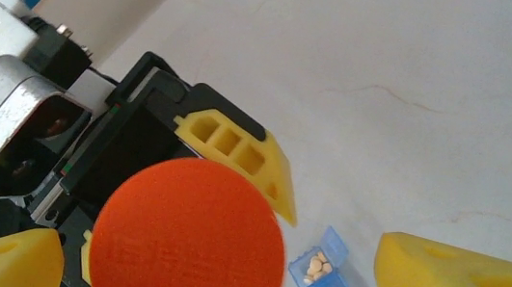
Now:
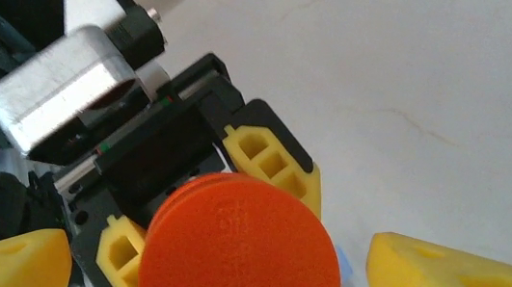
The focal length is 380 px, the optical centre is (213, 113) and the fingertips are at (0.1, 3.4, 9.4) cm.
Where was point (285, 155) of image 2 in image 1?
[237, 130]
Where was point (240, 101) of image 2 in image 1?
[183, 90]
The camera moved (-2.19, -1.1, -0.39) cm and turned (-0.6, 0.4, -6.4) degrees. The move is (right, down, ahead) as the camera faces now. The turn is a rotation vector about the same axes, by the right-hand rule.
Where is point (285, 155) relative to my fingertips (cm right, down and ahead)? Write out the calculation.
Same point in image 1: (237, 130)
Lens distortion: small
Without the rotation = (237, 130) rotated by (0.6, -0.4, 6.4) degrees = (233, 128)
Shift in x = 233 - 285 = -52 px
Pixels from centre = 233 - 213 = 20 px
Depth = (focal length * move right - pixels from centre * move ahead) / shift = (380 * (-2.19) - 20 * (-0.39)) / (-52) = (-832.2 - (-7.8)) / (-52) = -824.4 / (-52) = 15.9 cm
Right of the camera = (x - centre x) * depth / focal length = (285 - 213) * 15.9 / 380 = 3.0 cm
Down from the camera = (y - centre y) * depth / focal length = (155 - 113) * 15.9 / 380 = 1.8 cm
Offset = (right, down, depth) - fingertips = (3.0, 1.8, 15.9) - (0.1, 3.4, 9.4) = (2.9, -1.6, 6.5) cm
Would the fingertips close on that exact spot? no
